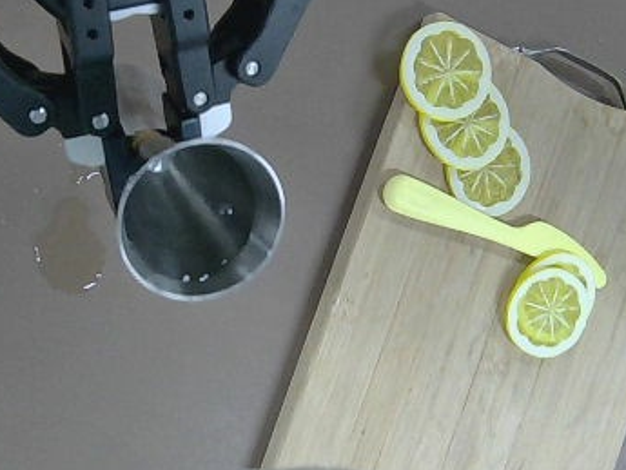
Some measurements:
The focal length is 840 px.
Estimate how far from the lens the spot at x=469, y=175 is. 516mm
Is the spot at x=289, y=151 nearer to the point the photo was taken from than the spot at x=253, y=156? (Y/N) N
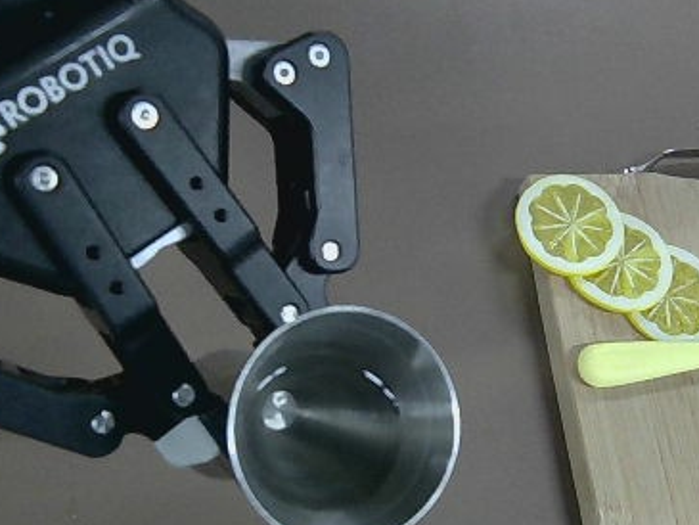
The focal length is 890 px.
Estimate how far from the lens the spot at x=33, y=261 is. 195mm
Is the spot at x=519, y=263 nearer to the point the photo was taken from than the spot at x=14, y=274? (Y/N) N
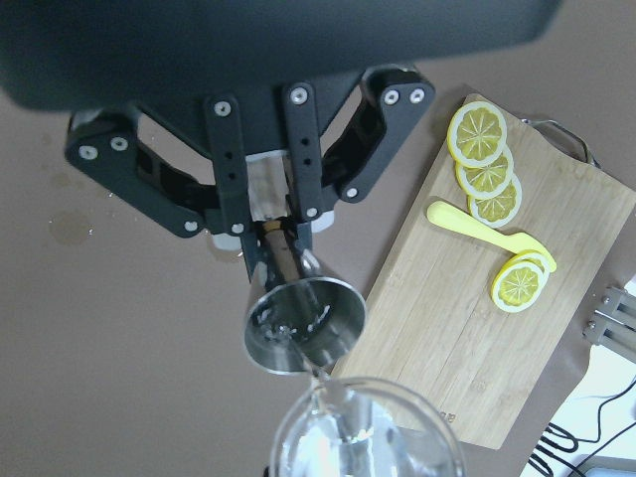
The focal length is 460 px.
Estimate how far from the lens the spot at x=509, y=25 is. 69mm
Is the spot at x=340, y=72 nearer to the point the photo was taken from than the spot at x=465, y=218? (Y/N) Y
